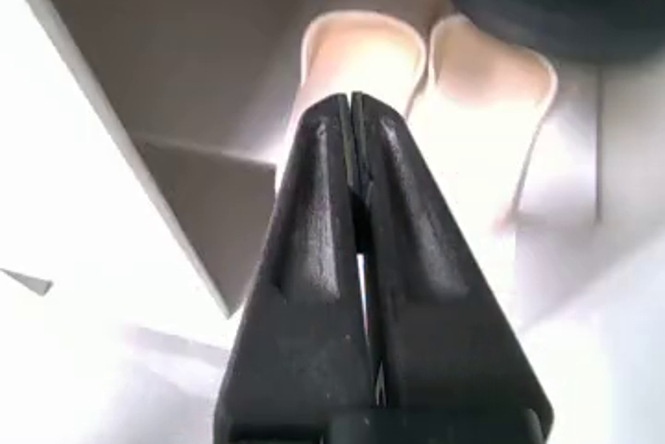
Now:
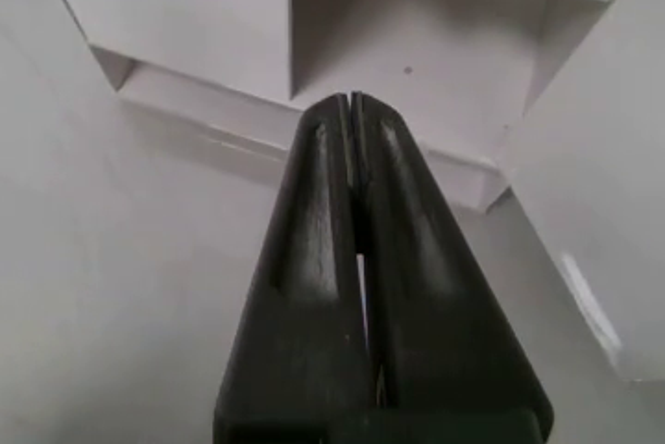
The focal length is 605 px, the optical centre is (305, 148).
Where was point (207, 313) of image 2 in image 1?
out of view
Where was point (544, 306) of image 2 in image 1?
out of view
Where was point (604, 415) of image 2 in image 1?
out of view
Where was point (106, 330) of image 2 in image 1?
out of view
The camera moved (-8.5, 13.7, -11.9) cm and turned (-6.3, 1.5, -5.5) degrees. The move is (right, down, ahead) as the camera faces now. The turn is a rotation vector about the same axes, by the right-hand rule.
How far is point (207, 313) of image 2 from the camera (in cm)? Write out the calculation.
Same point in image 1: out of view, so can't triangulate
Depth by eye ≈ 76.6 cm
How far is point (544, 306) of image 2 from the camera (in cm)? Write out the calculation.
Same point in image 1: out of view, so can't triangulate
Depth by eye ≈ 76.2 cm
